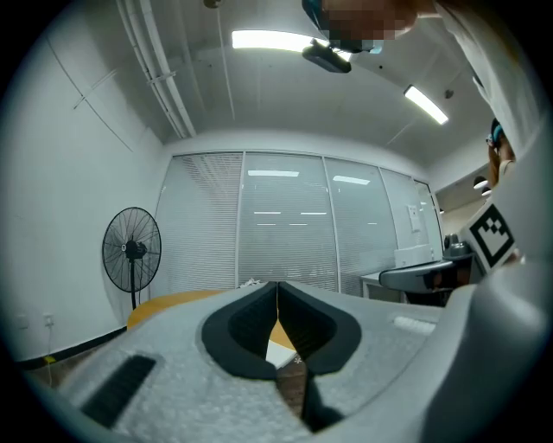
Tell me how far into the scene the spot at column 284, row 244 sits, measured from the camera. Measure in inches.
54.0in

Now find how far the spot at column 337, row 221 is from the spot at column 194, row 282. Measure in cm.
175.7cm

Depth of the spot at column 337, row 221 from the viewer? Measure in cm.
149.7cm

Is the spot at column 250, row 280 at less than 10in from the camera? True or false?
False

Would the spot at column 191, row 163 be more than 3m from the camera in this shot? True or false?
False

